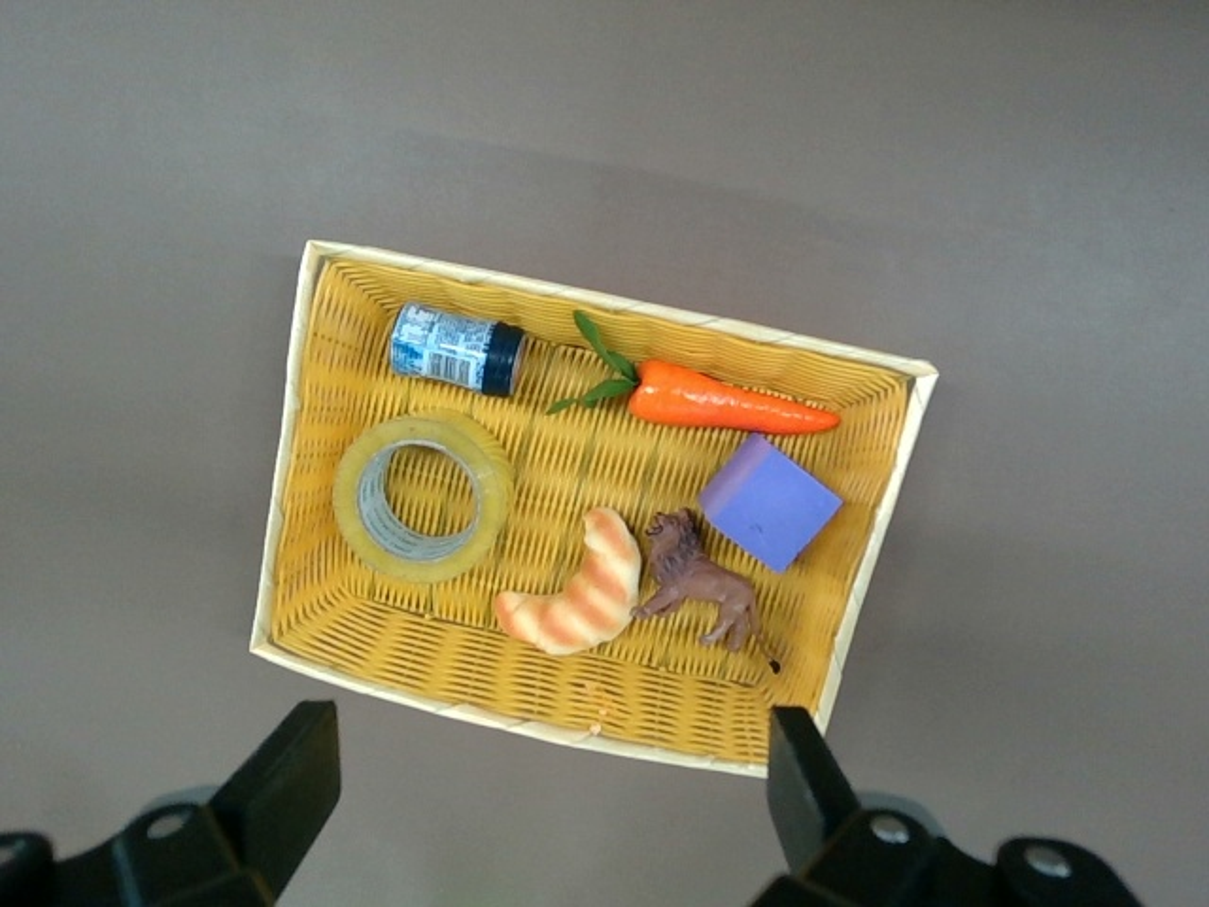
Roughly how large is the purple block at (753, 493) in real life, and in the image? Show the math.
Actual span ~ 7.5 cm
Edge pixels: (721, 467), (809, 539)
Apparent span = sqrt((809 - 721)**2 + (539 - 467)**2) = 114 px
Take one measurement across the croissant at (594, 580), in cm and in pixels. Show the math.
Actual span ~ 10.3 cm
Edge pixels: (528, 642), (635, 543)
Apparent span = sqrt((635 - 528)**2 + (642 - 543)**2) = 146 px
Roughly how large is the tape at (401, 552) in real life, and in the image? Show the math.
Actual span ~ 11.5 cm
Edge pixels: (333, 497), (510, 497)
Apparent span = 510 - 333 = 177 px
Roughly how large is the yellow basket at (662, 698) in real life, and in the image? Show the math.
Actual span ~ 38.2 cm
Edge pixels: (277, 457), (868, 576)
Apparent span = sqrt((868 - 277)**2 + (576 - 457)**2) = 603 px
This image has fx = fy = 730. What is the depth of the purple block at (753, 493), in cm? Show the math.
Depth = focal length * actual span / apparent span = 730 * 7.5 / 114 = 48.0 cm
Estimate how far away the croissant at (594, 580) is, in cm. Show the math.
Depth = focal length * actual span / apparent span = 730 * 10.3 / 146 = 51.5 cm
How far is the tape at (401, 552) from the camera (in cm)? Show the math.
Depth = focal length * actual span / apparent span = 730 * 11.5 / 177 = 47.4 cm
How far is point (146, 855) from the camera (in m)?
0.099
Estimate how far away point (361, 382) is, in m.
0.508
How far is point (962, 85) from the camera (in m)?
0.473
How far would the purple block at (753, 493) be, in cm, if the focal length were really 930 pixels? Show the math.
Depth = focal length * actual span / apparent span = 930 * 7.5 / 114 = 61.2 cm
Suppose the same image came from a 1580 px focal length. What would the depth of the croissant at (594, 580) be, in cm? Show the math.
Depth = focal length * actual span / apparent span = 1580 * 10.3 / 146 = 111.5 cm
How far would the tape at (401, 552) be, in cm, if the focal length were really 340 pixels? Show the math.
Depth = focal length * actual span / apparent span = 340 * 11.5 / 177 = 22.1 cm
